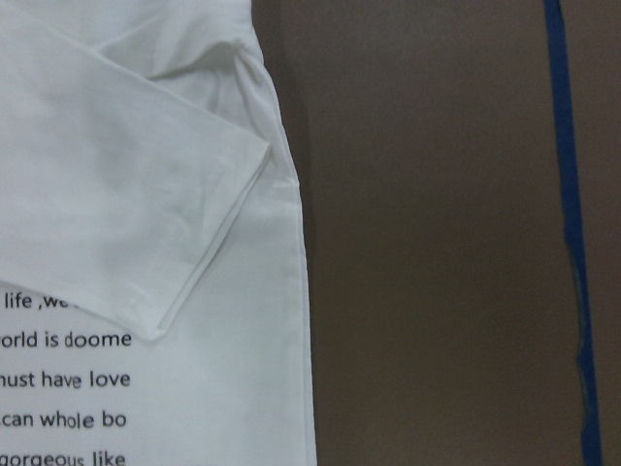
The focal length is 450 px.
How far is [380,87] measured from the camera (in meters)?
0.249

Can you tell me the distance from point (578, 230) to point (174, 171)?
221mm

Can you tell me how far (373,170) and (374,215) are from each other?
2.5 centimetres

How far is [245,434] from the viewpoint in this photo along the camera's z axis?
242 mm

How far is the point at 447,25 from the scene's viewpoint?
0.248 m

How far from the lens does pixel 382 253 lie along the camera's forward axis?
24.5 centimetres

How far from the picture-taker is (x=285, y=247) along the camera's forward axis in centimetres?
24.5

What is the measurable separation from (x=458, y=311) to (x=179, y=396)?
6.25 inches

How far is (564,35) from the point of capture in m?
0.244

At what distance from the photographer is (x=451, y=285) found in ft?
0.792

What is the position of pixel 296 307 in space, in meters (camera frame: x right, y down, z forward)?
(-0.008, 0.041, 0.245)

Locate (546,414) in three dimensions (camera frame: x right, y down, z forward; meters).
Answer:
(0.123, 0.096, 0.235)

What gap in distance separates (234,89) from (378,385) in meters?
0.180

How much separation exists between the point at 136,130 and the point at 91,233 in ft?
0.206

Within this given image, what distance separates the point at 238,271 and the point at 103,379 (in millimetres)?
96

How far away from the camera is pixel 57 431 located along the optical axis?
9.77 inches

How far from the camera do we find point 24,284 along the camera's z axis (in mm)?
253

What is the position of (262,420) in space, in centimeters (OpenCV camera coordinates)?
(-2.7, 10.2, 24.2)
